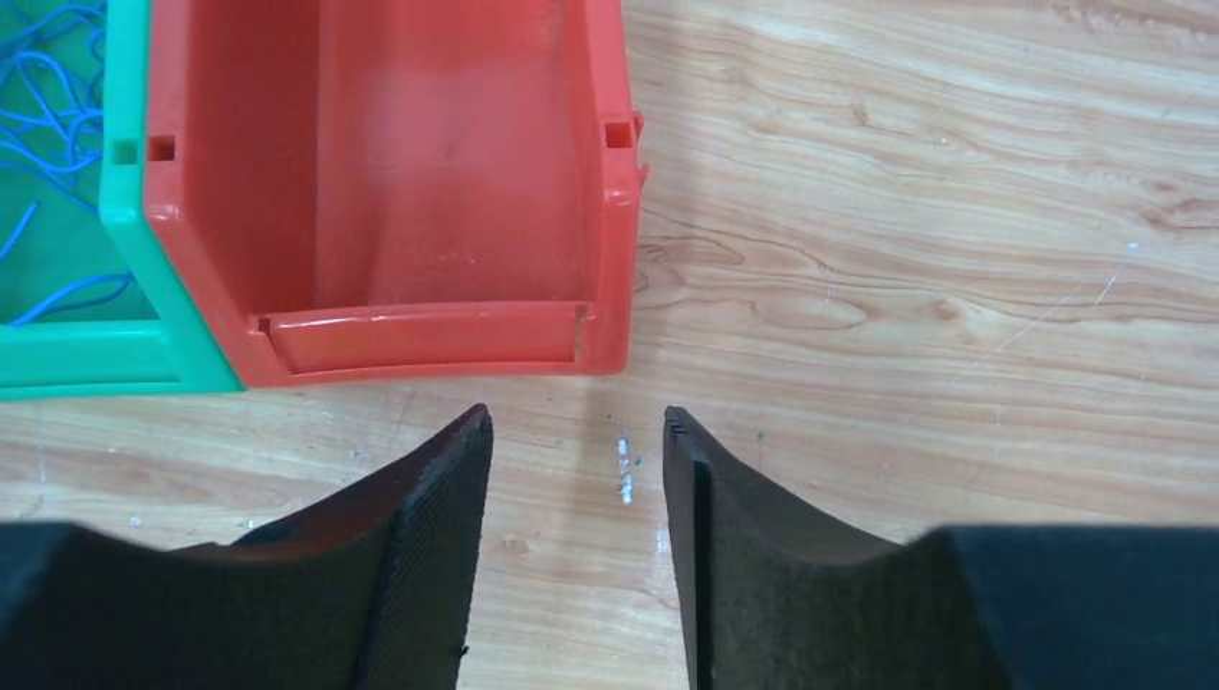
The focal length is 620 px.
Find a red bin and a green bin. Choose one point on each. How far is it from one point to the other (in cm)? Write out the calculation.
Red bin: pixel (431, 339), depth ≈ 18.7 cm
Green bin: pixel (88, 360), depth ≈ 18.1 cm
Offset across the image ≈ 10.0 cm
Depth offset = 18.7 - 18.1 = 0.6 cm
Straight-line distance = sqrt(offset across the image^2 + depth offset^2) = sqrt(10.0^2 + 0.6^2) = 10.0 cm
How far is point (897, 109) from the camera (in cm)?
24.5
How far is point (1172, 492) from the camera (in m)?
0.230
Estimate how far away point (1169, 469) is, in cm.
23.1
